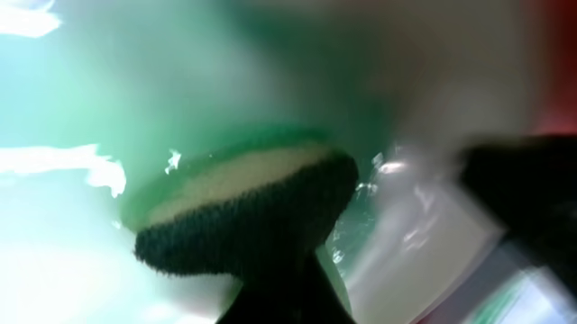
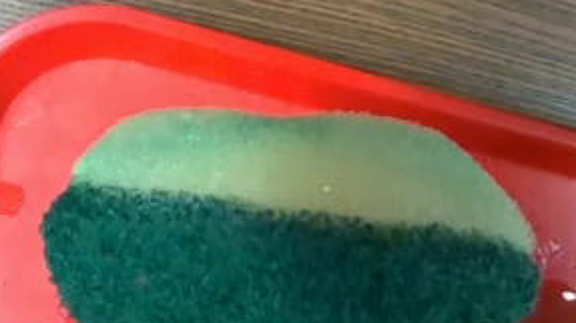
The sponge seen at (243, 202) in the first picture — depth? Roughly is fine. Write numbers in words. sixty-five millimetres
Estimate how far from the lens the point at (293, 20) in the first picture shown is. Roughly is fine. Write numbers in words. fifty-nine millimetres
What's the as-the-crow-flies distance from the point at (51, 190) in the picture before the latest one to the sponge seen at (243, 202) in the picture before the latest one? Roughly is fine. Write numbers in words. forty-one millimetres
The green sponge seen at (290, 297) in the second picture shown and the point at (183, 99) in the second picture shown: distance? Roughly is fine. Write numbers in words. one hundred forty-four millimetres
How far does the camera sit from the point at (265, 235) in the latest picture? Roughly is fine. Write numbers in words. sixty-six millimetres
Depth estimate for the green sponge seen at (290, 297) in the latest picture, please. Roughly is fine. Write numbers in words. sixty-six millimetres
